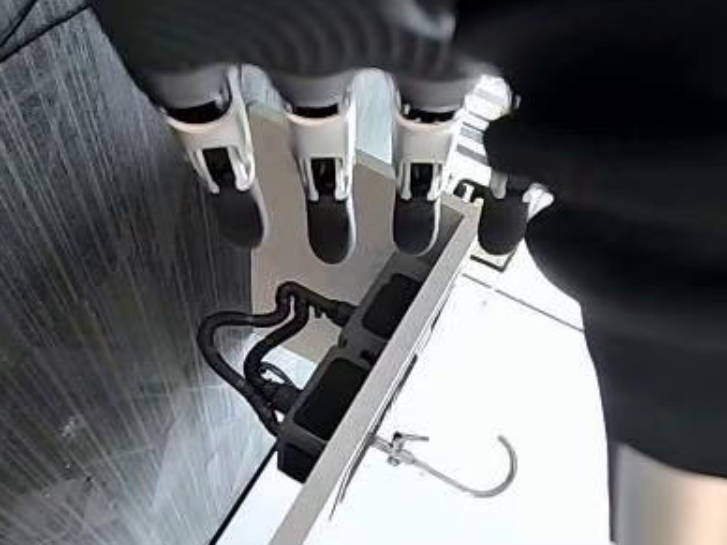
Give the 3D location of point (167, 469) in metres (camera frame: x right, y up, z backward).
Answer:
(-0.751, -0.751, -2.167)

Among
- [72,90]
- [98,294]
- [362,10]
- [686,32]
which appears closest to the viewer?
[686,32]

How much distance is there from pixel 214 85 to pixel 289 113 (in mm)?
32

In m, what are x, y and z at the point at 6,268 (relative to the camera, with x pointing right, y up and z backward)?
(-0.639, -0.001, -1.102)

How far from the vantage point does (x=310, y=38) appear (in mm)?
71

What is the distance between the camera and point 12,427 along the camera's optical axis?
1.277m

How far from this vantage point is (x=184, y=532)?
2667mm

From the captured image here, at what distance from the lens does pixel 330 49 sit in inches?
2.86

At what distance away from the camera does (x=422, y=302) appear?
52.50 inches

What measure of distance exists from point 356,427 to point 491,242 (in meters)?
0.985

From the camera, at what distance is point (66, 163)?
1140 millimetres

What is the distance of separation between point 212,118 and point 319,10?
0.263 feet

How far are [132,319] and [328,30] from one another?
1592 millimetres

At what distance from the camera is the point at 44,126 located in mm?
1063

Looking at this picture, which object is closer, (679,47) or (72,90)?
(679,47)

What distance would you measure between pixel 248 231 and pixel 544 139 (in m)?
0.147

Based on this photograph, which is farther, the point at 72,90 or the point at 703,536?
the point at 72,90

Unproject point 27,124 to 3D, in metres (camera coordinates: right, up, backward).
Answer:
(-0.544, 0.231, -1.032)

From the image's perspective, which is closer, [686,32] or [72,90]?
[686,32]

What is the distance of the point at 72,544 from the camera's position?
1.735m

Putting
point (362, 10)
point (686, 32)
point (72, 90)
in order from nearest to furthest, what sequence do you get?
point (686, 32), point (362, 10), point (72, 90)

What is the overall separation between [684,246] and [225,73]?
8.9cm

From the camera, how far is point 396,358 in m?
1.216
